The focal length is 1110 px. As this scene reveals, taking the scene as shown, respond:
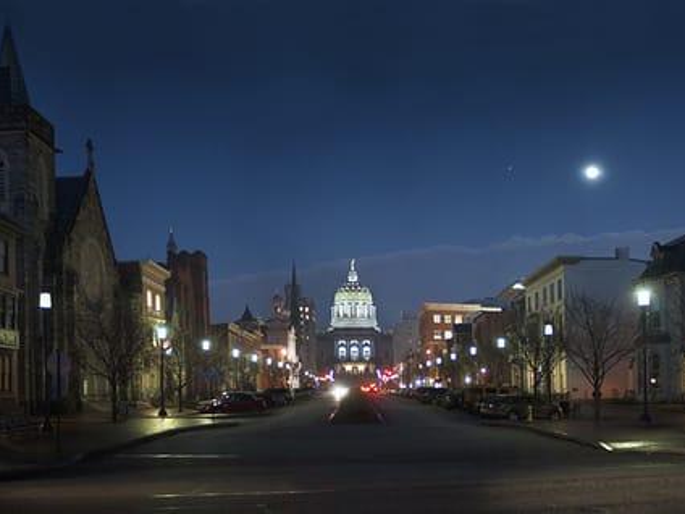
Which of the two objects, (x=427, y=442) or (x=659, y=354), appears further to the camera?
(x=659, y=354)

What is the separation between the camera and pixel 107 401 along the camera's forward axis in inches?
3031

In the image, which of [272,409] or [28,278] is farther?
[272,409]

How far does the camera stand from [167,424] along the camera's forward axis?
49.7m

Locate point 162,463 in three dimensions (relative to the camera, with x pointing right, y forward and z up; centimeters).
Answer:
(-461, 2856, -528)

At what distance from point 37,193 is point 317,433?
32.7m

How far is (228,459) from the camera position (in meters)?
29.1

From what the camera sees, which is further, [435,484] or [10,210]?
[10,210]

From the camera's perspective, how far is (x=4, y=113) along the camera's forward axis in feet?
215

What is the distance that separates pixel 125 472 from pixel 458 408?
48.8 m

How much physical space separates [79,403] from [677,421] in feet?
127

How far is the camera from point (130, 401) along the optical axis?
256ft

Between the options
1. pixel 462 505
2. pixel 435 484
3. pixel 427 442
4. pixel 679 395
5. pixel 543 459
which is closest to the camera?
pixel 462 505

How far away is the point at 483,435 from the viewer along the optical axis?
3989cm

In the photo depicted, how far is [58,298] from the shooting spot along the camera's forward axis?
69.4 metres

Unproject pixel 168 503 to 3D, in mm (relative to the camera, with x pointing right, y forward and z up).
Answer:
(-2867, 18405, -4068)

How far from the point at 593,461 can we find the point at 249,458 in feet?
29.6

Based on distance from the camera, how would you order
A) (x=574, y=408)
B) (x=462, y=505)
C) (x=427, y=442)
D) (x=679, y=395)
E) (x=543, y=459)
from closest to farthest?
(x=462, y=505), (x=543, y=459), (x=427, y=442), (x=574, y=408), (x=679, y=395)

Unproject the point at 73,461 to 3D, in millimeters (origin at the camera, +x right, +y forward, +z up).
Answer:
(-6921, 28713, -5259)

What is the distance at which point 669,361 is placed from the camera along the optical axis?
71.9 meters

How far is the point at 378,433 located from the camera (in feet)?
137

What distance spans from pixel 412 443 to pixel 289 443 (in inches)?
158

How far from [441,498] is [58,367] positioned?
2098 centimetres
